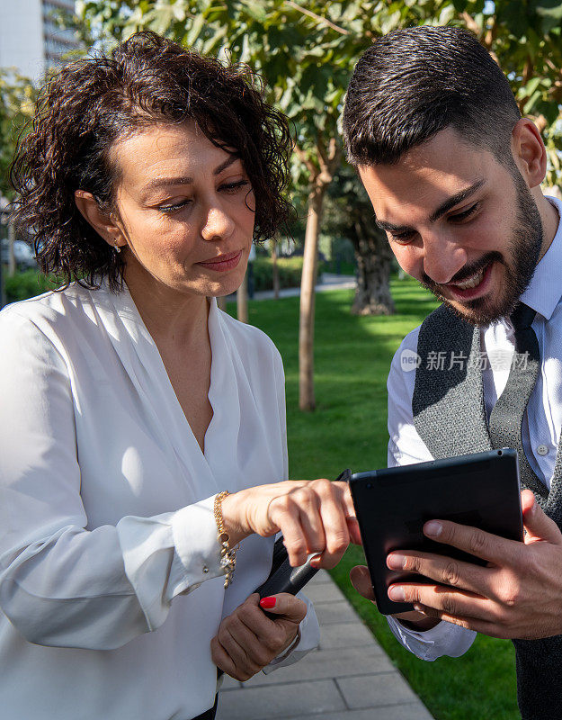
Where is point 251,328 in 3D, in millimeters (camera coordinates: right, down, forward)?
(-90, -97, 2262)

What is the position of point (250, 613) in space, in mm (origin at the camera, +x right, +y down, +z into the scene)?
(-72, 594, 1750)

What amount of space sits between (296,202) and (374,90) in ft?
39.3

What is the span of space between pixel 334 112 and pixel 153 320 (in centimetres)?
493

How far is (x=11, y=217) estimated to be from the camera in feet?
6.86

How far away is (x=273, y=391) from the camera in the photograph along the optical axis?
2.19 meters

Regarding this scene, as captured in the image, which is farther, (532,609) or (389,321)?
(389,321)

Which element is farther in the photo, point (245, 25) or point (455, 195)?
point (245, 25)

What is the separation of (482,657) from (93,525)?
9.29ft

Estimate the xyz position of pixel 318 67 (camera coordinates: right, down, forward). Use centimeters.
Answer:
(23, -179, 457)

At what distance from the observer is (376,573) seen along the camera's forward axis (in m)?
1.53

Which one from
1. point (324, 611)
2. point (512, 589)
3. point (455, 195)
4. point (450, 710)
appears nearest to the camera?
point (512, 589)

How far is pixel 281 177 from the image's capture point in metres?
2.26

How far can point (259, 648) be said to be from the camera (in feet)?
5.72

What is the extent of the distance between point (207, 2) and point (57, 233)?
10.2ft

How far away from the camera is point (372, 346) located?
1397 cm

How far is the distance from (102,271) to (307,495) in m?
0.89

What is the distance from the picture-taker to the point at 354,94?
1.93 metres

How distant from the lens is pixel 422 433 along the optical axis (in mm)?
2031

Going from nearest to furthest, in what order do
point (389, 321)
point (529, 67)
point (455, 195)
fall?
point (455, 195)
point (529, 67)
point (389, 321)

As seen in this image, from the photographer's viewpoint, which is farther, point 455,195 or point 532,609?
point 455,195

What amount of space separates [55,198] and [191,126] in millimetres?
424

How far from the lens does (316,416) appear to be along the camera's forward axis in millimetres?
8578
